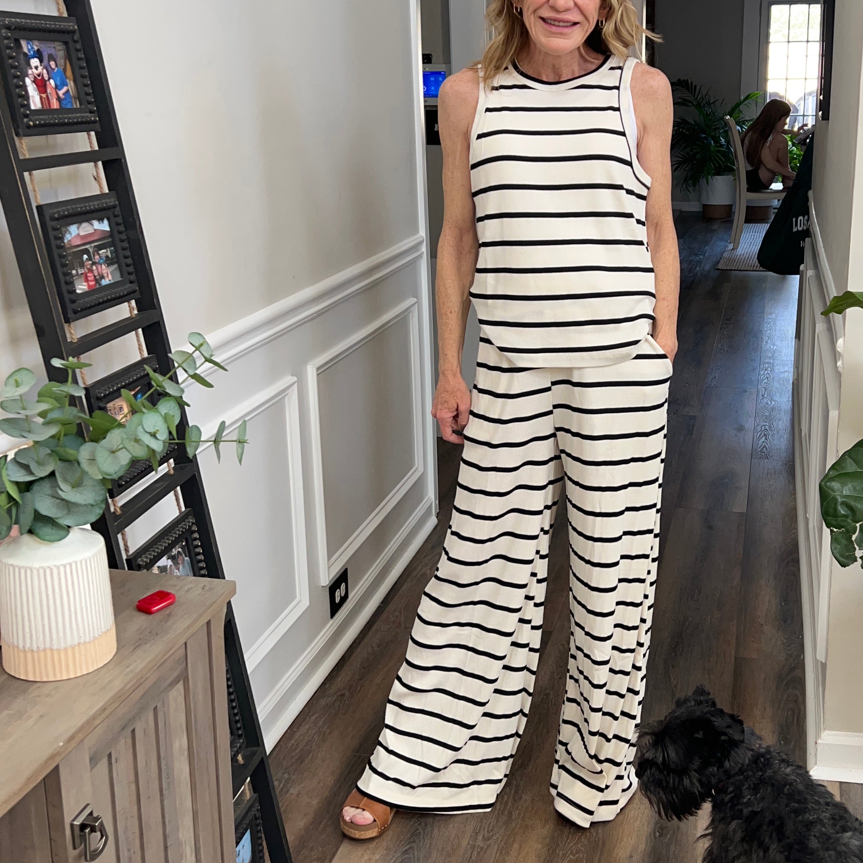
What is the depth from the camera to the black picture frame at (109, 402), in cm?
158.0
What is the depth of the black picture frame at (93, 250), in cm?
153.7
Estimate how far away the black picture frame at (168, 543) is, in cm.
169.9
